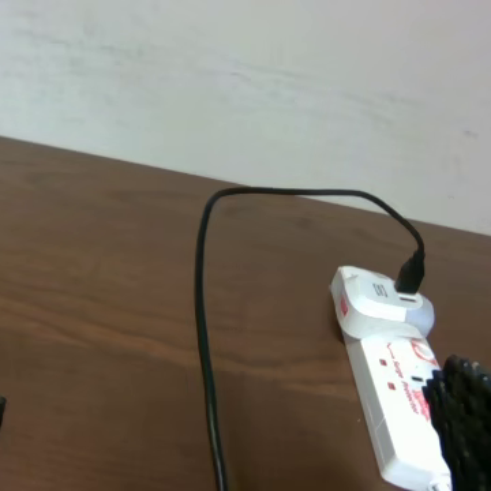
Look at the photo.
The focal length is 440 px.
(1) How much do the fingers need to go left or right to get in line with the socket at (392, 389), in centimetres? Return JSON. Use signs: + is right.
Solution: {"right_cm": 12.9}
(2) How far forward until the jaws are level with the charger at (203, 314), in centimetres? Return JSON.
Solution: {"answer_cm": 23.6}
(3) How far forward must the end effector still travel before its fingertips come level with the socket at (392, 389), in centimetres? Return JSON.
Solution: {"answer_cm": 16.3}
